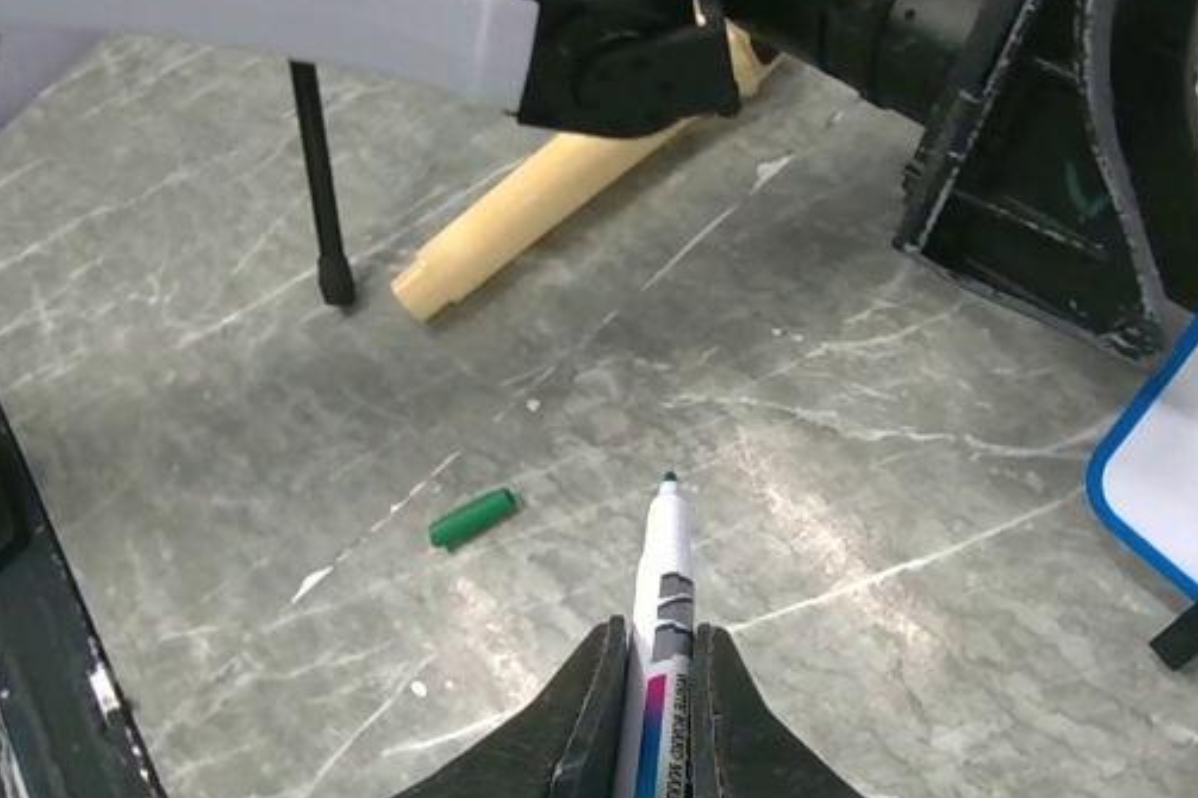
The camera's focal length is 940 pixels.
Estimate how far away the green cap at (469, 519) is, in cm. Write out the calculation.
Actual size ≈ 4.2 cm
Opposite edges: (432, 540), (512, 497)
Size in the image = sqrt((512 - 432)^2 + (540 - 497)^2) = 91 px
Depth = focal length * actual size / size in the image = 940 * 4.2 / 91 = 43.4 cm
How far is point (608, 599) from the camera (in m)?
0.405
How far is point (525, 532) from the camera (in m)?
0.429
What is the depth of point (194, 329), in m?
0.542
